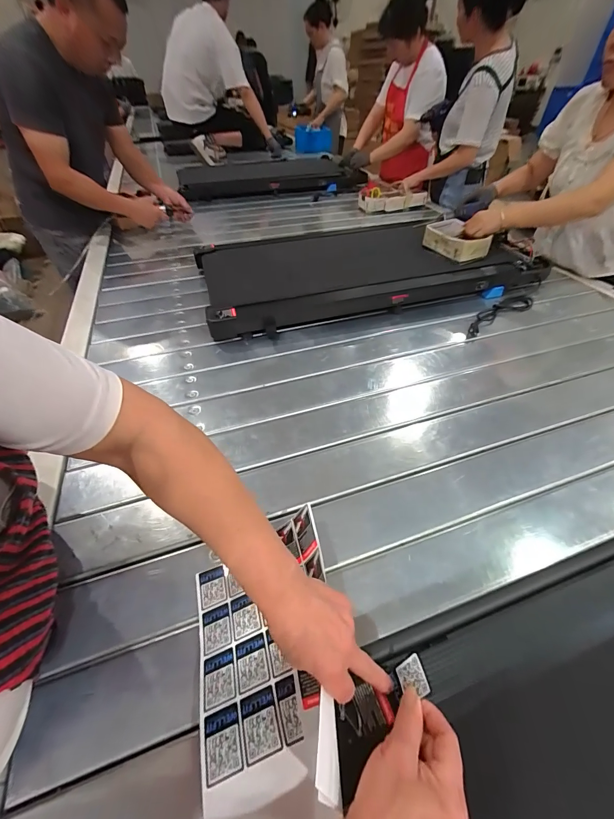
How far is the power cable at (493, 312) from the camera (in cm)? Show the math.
Endpoints: (466, 334), (532, 298)
Physical span ≈ 21.5 cm
Span in the image = √((532 - 466)² + (334 - 298)²) = 75 px
Focal length ≈ 330 px
Distance = focal length · physical span / span in the image = 330 · 21.5 / 75 = 94.6 cm
